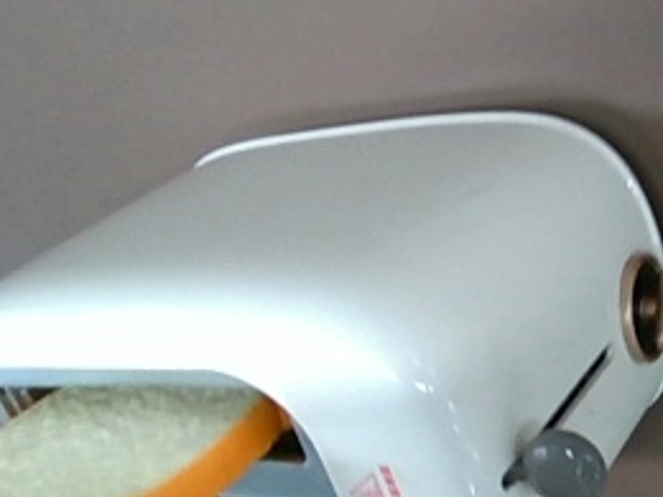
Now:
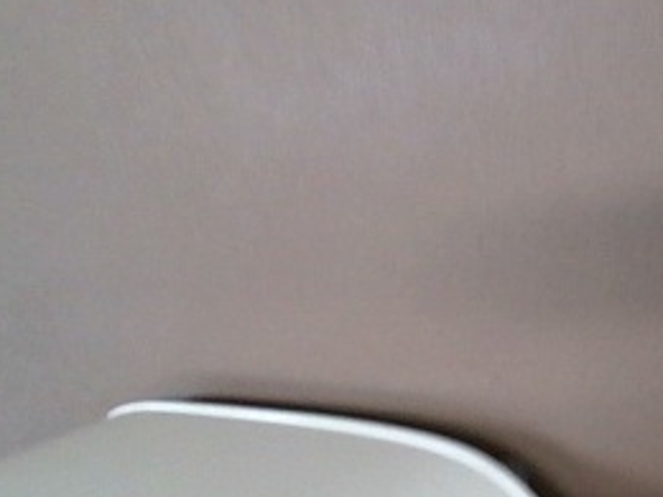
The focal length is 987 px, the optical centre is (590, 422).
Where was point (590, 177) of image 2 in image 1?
out of view
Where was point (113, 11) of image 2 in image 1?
out of view
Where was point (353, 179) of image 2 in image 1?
out of view
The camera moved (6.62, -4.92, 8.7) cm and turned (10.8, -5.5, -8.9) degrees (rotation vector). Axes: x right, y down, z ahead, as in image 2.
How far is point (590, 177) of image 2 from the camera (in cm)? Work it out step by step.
In image 1: out of view, so can't triangulate
Estimated depth: about 25.1 cm
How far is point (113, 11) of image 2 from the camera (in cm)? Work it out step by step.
In image 1: out of view, so can't triangulate
Estimated depth: about 32.5 cm
